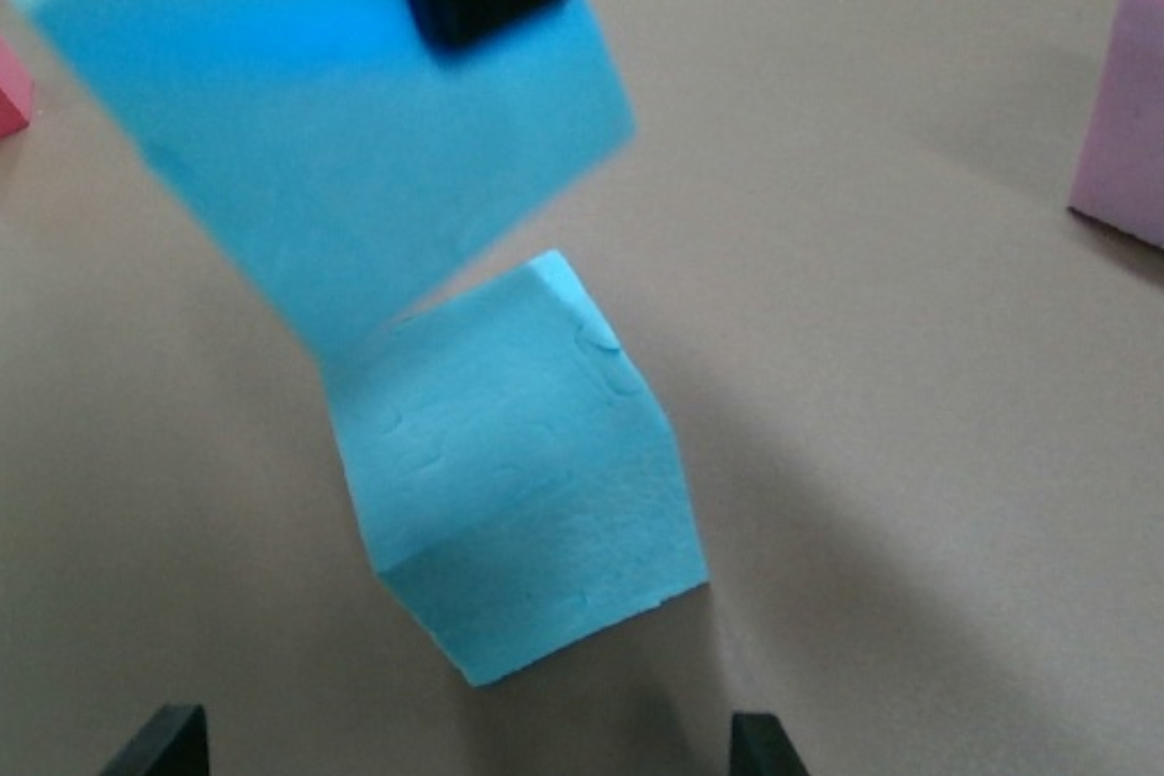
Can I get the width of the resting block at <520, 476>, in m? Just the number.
0.06
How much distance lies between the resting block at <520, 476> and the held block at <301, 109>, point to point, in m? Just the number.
0.07
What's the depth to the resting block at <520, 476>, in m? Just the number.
0.16
